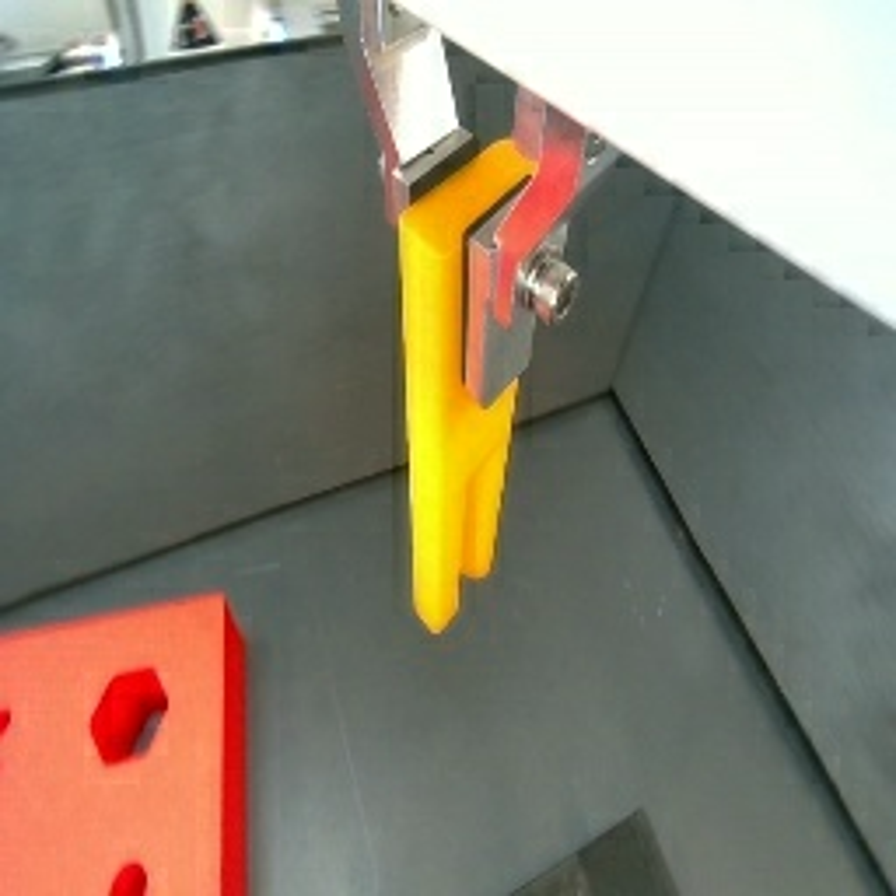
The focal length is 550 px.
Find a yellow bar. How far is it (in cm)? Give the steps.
Location: (460, 446)
Endpoints: (437, 632), (467, 167)
Span in pixels = √((467 − 437)² + (632 − 167)²) = 466 px
Real span ≈ 15.9 cm
Distance = focal length × real span ÷ span in pixels = 550 × 15.9 ÷ 466 = 18.8 cm
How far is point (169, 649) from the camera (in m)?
0.28
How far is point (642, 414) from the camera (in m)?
0.41
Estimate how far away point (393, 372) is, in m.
0.38
